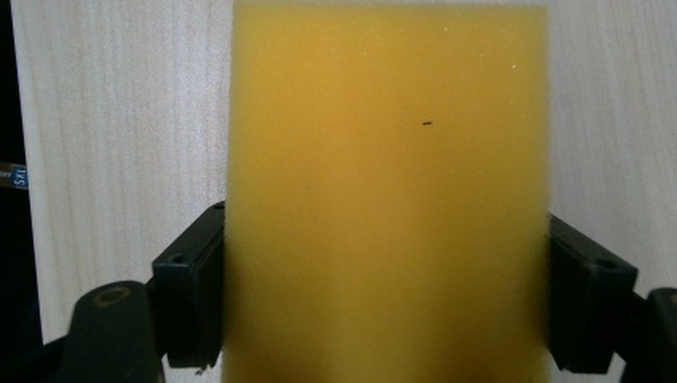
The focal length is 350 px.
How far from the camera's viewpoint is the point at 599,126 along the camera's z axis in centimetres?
11.0

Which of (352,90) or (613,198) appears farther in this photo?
(613,198)

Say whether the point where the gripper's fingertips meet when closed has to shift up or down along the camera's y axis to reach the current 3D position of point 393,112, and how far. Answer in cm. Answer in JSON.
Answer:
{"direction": "up", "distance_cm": 2.1}

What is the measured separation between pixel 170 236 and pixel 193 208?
1.2 cm

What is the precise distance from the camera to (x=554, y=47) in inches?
4.36

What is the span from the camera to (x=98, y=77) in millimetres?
110

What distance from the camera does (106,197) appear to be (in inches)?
4.27

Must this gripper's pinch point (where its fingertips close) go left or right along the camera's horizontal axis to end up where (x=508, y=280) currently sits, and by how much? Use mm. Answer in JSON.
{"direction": "right", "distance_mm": 23}

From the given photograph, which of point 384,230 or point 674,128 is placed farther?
point 674,128

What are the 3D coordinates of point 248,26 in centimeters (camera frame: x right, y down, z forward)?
(-1.7, -3.1, 6.5)

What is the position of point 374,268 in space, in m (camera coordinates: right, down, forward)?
(0.006, 0.014, 0.062)

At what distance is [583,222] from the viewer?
10.8cm

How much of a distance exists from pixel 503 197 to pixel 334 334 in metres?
0.040

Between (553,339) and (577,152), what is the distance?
68 mm

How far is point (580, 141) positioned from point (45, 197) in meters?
0.170

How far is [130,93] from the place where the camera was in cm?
11.0

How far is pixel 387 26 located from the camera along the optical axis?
2.49 inches

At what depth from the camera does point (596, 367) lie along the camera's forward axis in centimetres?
6.4

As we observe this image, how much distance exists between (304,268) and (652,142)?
4.70 inches

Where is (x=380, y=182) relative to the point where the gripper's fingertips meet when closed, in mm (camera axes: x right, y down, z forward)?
(-1, -8, -51)

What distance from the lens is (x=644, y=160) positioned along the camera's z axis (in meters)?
0.109

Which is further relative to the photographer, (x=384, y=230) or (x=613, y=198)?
(x=613, y=198)

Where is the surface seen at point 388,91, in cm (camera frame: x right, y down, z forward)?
(0.9, -1.8, 6.2)

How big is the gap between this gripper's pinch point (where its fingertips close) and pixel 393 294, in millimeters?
52
